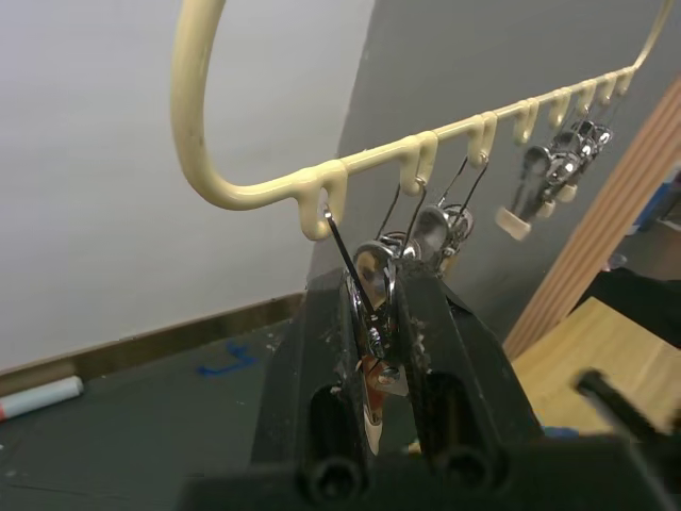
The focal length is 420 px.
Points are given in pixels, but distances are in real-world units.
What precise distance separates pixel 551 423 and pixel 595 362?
15.6 centimetres

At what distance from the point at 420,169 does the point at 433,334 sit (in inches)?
3.31

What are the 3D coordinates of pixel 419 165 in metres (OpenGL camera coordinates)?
(0.026, 0.030, -0.142)

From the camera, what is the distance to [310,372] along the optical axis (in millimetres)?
69

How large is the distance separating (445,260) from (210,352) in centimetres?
107.7

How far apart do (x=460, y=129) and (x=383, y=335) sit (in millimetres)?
109

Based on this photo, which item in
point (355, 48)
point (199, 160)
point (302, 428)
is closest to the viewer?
point (302, 428)

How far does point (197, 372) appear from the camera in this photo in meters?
1.06

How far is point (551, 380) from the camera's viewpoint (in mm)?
470

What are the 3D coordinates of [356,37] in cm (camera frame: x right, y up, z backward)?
(2.9, 46.3, -89.5)

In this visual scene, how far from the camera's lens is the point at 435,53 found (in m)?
0.80

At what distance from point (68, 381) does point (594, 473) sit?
42.19 inches

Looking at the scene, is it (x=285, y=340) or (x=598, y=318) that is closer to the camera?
(x=285, y=340)

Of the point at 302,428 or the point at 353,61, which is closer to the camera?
the point at 302,428

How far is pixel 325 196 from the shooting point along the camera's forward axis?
0.11m

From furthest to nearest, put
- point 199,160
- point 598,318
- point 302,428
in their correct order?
point 598,318, point 199,160, point 302,428

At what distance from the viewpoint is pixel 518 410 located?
0.06 metres

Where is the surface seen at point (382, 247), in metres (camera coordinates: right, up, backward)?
(0.011, 0.002, -0.114)

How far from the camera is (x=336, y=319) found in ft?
0.26

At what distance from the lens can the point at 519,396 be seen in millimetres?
66

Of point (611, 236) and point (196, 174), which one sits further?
point (611, 236)

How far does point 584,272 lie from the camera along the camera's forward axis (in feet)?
1.46

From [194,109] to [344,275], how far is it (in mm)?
48
